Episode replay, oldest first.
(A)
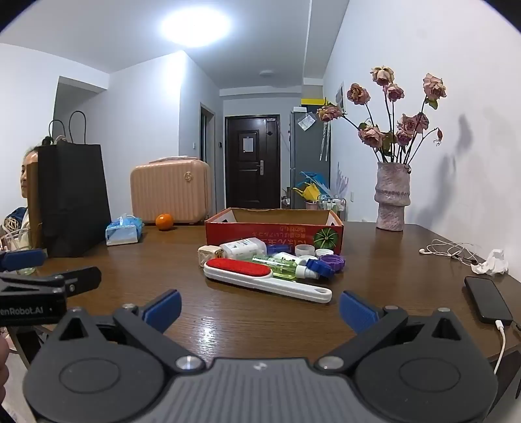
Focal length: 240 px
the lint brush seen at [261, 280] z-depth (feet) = 1.3
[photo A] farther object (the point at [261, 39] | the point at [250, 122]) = point at [250, 122]
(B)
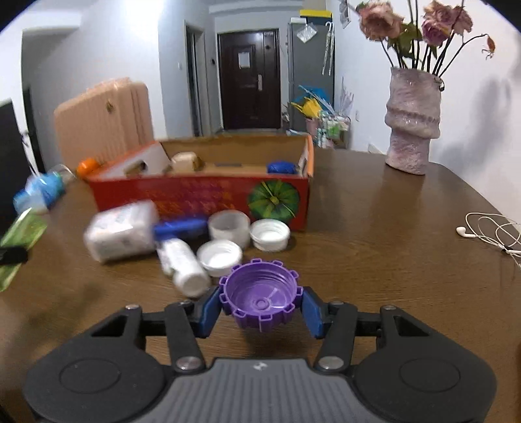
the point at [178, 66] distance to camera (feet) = 8.3
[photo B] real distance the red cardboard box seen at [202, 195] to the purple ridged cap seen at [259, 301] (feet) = 0.6
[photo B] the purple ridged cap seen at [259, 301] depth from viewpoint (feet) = 0.5
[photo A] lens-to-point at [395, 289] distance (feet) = 1.2
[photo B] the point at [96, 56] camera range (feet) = 6.4
